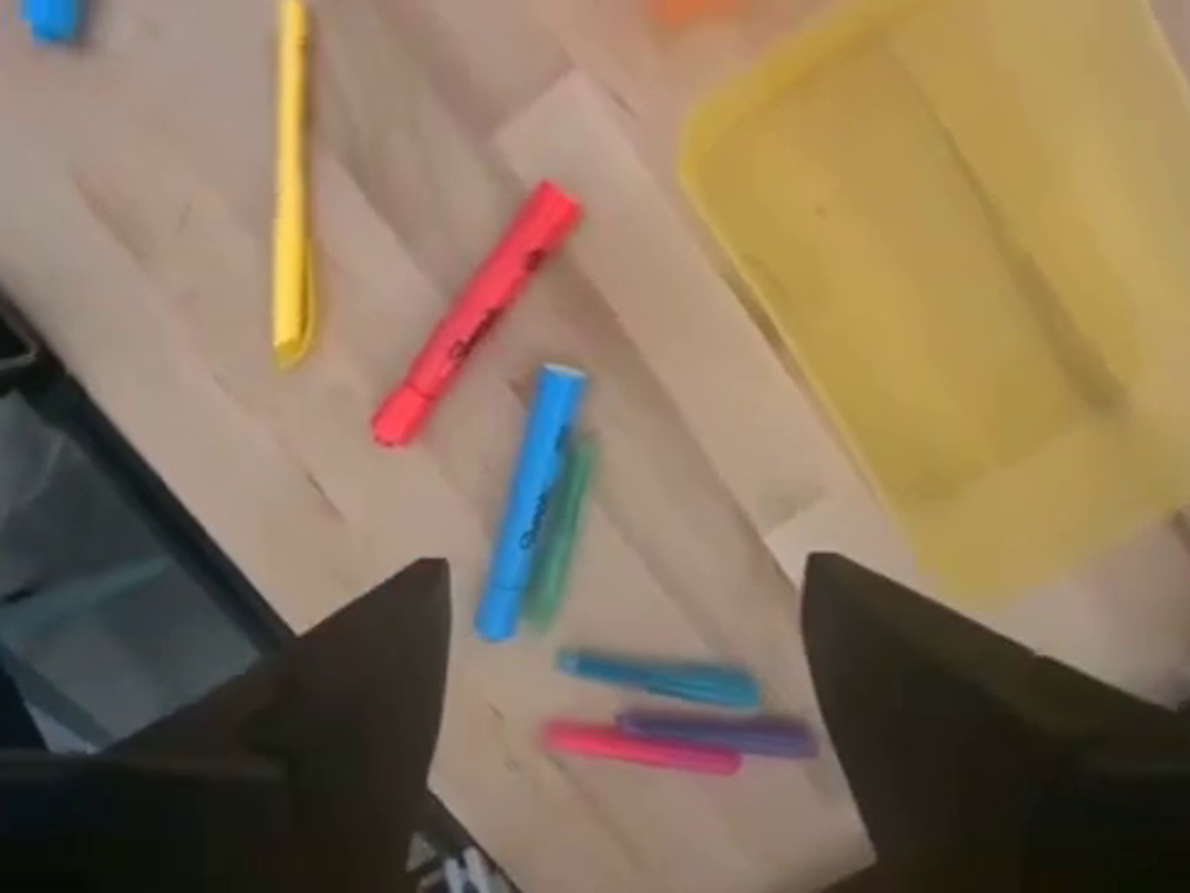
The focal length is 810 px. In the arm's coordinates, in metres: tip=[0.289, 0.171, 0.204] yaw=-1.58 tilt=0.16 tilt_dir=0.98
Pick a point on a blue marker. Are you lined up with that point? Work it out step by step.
Blue marker: pixel (559, 393)
Spot straight below the gripper: (660, 353)
Gap right in the picture ≈ -0.038 m
Gap up in the picture ≈ -0.014 m
Picture right, in the arm's axes = (cos(yaw), sin(yaw)) = (cos(-1.58), sin(-1.58)) = (-0.009, -1.000)
Picture up, in the arm's axes = (-sin(yaw), cos(yaw)) = (1.000, -0.009)
Move = gap right · picture right + gap up · picture up = -0.038 · (-0.009, -1.000) + (-0.014) · (1.000, -0.009) = (-0.014, 0.038) m
Goal = tip + move = (0.289, 0.171) + (-0.014, 0.038) = (0.275, 0.209) m
Distance to move = √((-0.014)² + 0.038²) = 0.040 m
Lined up (within 0.02 m)? 0.040 ≥ 0.02, so no
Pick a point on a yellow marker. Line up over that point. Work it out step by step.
Yellow marker: pixel (291, 234)
Spot straight below the gripper: (660, 353)
Gap right in the picture ≈ -0.142 m
Gap up in the picture ≈ 0.045 m
Picture right, in the arm's axes = (cos(yaw), sin(yaw)) = (cos(-1.58), sin(-1.58)) = (-0.009, -1.000)
Picture up, in the arm's axes = (-sin(yaw), cos(yaw)) = (1.000, -0.009)
Move = gap right · picture right + gap up · picture up = -0.142 · (-0.009, -1.000) + 0.045 · (1.000, -0.009) = (0.046, 0.142) m
Goal = tip + move = (0.289, 0.171) + (0.046, 0.142) = (0.335, 0.313) m
Distance to move = √(0.046² + 0.142²) = 0.149 m
Lined up before the move (within 0.02 m)? 0.149 ≥ 0.02, so no
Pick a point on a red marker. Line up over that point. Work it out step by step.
Red marker: pixel (549, 214)
Spot straight below the gripper: (660, 353)
Gap right in the picture ≈ -0.042 m
Gap up in the picture ≈ 0.052 m
Picture right, in the arm's axes = (cos(yaw), sin(yaw)) = (cos(-1.58), sin(-1.58)) = (-0.009, -1.000)
Picture up, in the arm's axes = (-sin(yaw), cos(yaw)) = (1.000, -0.009)
Move = gap right · picture right + gap up · picture up = -0.042 · (-0.009, -1.000) + 0.052 · (1.000, -0.009) = (0.052, 0.042) m
Goal = tip + move = (0.289, 0.171) + (0.052, 0.042) = (0.341, 0.213) m
Distance to move = √(0.052² + 0.042²) = 0.067 m
Lined up before the move (within 0.02 m)? 0.067 ≥ 0.02, so no
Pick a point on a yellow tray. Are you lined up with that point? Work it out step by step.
Yellow tray: pixel (963, 187)
Spot straight below the gripper: (660, 353)
Gap right in the picture ≈ 0.106 m
Gap up in the picture ≈ 0.063 m
Picture right, in the arm's axes = (cos(yaw), sin(yaw)) = (cos(-1.58), sin(-1.58)) = (-0.009, -1.000)
Picture up, in the arm's axes = (-sin(yaw), cos(yaw)) = (1.000, -0.009)
Move = gap right · picture right + gap up · picture up = 0.106 · (-0.009, -1.000) + 0.063 · (1.000, -0.009) = (0.062, -0.107) m
Goal = tip + move = (0.289, 0.171) + (0.062, -0.107) = (0.351, 0.064) m
Distance to move = √(0.062² + (-0.107)²) = 0.124 m
Lined up (within 0.02 m)? 0.124 ≥ 0.02, so no
